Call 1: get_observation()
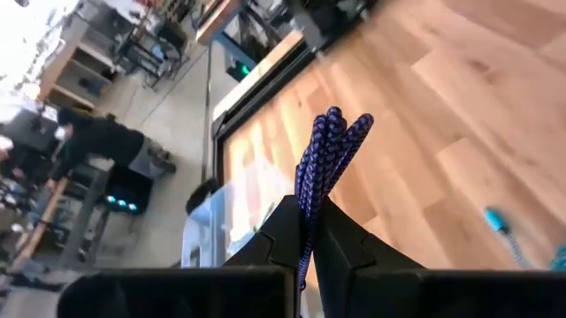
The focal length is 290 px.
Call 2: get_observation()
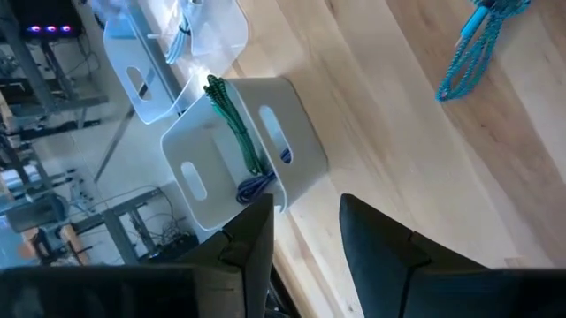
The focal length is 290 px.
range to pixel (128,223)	299 centimetres
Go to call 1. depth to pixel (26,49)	425 centimetres
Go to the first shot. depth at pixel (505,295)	4 centimetres
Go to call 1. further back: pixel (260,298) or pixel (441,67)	pixel (441,67)
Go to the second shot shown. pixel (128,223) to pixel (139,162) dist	65 centimetres
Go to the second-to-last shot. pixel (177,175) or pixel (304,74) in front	pixel (304,74)
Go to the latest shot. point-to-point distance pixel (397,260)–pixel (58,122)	409 centimetres
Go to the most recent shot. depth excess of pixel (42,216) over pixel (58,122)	97 centimetres
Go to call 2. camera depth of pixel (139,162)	307 centimetres
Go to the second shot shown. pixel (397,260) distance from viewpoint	6 centimetres
